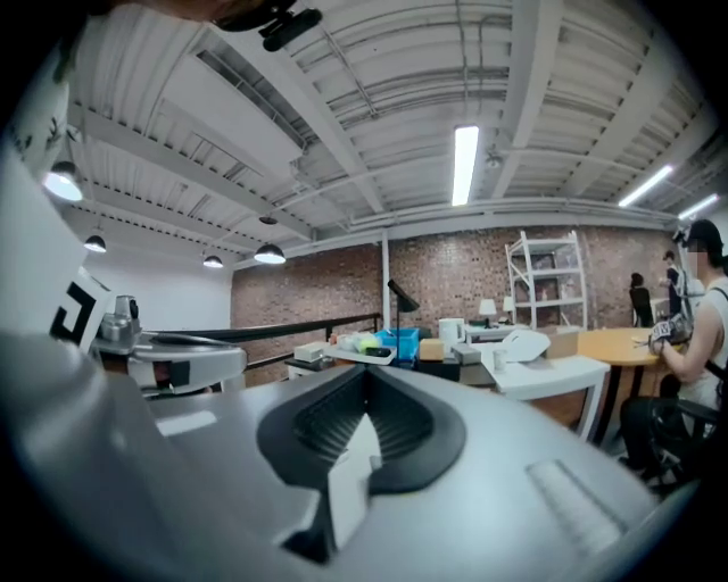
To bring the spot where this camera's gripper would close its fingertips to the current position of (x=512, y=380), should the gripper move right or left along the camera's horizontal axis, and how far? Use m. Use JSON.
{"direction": "right", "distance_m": 0.621}

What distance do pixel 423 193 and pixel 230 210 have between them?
375.4cm

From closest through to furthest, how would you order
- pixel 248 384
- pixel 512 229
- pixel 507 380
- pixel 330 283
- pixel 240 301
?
pixel 507 380, pixel 512 229, pixel 330 283, pixel 248 384, pixel 240 301

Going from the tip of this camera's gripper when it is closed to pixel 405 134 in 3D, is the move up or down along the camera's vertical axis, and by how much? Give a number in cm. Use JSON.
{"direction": "up", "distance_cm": 173.7}

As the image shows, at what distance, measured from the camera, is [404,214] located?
268.1 cm

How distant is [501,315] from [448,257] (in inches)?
50.45

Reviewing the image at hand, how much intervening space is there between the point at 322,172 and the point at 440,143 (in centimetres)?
160.1

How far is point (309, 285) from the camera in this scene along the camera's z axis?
3823 millimetres

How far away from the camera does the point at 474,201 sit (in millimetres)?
2156

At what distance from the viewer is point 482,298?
2.428 metres

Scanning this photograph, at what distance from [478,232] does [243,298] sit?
257.42 inches

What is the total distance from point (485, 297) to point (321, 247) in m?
3.439

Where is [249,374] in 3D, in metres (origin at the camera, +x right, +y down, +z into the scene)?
(-3.448, 2.697, 4.118)

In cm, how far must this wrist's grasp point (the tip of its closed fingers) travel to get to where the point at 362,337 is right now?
90.7

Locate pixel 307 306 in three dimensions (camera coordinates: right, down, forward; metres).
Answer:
(-1.345, 0.525, 3.772)

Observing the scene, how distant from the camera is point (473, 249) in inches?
101.14

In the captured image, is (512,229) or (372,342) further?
(512,229)

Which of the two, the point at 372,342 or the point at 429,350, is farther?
the point at 372,342

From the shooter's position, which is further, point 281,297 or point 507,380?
point 281,297

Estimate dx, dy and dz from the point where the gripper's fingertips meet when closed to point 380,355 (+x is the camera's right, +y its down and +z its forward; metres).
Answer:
(0.078, 0.309, 0.714)

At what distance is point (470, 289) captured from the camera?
2.527m

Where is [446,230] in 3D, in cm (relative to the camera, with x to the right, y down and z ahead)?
(140.1, -93.5, 276.5)

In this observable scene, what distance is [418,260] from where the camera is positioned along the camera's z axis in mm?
2932

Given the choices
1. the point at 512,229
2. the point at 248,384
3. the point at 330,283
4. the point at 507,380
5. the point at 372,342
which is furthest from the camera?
the point at 248,384

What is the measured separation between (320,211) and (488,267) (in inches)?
127.86

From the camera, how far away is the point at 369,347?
90.1cm

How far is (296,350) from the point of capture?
1.040m
